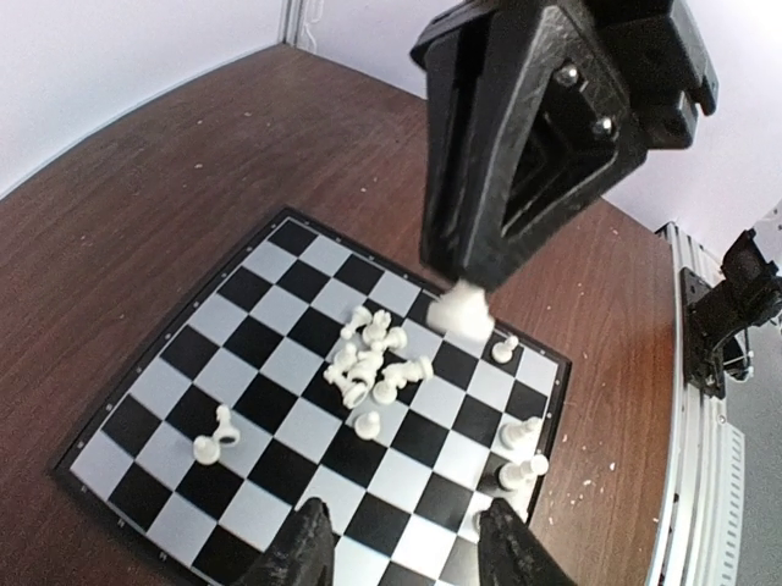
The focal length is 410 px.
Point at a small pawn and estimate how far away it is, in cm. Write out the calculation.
Location: (395, 341)
Edges: (374, 340), (407, 337)
Apparent size = sqrt((407 - 374)**2 + (340 - 337)**2) = 33 px
True size ~ 2.3 cm
Distance from the camera = focal length * true size / apparent size = 410 * 2.3 / 33 = 28.6 cm
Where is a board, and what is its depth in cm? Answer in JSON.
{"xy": [251, 342], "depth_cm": 26.3}
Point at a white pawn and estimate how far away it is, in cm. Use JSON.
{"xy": [504, 348], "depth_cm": 31.0}
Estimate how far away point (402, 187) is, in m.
0.420
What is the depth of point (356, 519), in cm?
21.7
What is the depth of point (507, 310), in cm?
36.1
